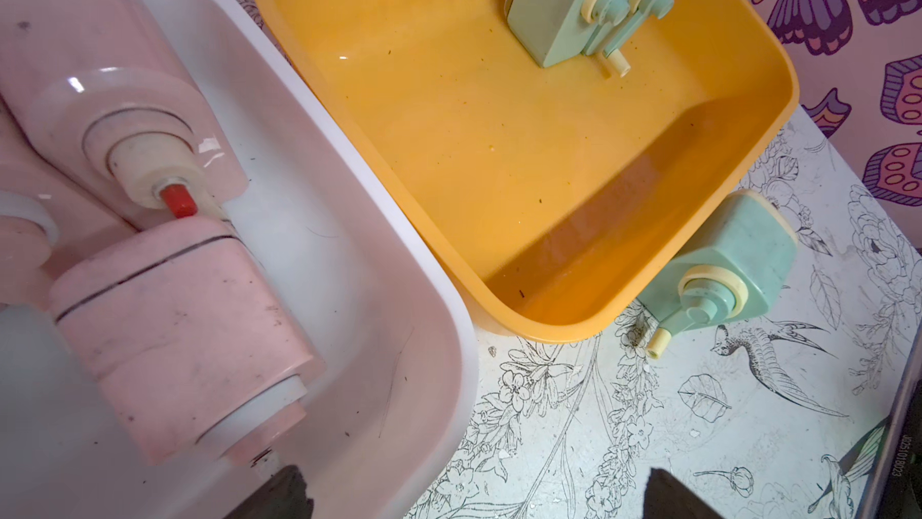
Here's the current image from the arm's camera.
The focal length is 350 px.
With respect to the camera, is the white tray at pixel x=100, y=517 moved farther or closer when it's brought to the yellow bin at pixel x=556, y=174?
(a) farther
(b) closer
a
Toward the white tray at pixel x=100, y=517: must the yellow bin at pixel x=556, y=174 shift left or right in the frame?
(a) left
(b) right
a
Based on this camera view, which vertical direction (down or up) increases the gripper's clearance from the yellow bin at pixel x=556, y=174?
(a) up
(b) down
b
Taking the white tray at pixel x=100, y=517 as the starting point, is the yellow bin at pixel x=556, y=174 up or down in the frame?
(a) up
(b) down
a
